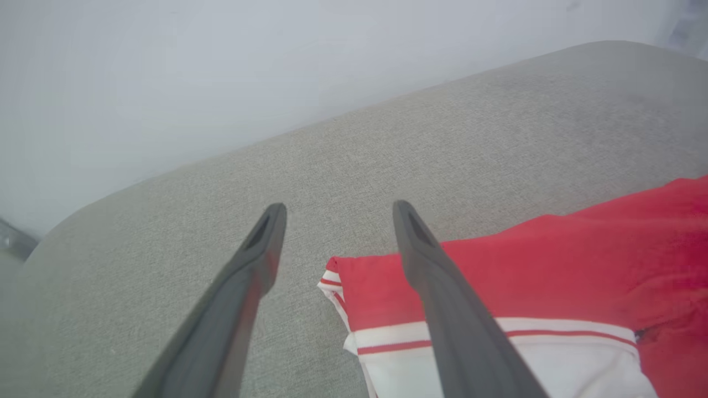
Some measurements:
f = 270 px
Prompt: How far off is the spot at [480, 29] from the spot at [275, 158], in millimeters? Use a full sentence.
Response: A string stretched from the spot at [275, 158] to the spot at [480, 29] would measure 556 mm.

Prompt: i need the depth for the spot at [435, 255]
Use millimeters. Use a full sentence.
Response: The distance from the camera to the spot at [435, 255] is 77 mm.

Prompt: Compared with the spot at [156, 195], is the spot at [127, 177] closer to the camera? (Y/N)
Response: N

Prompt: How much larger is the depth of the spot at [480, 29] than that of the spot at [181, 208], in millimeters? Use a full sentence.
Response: The spot at [480, 29] is more remote from the camera than the spot at [181, 208] by 272 mm.

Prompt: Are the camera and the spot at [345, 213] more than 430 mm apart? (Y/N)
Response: N

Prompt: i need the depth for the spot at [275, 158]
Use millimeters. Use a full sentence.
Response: From the lens, the spot at [275, 158] is about 377 mm away.

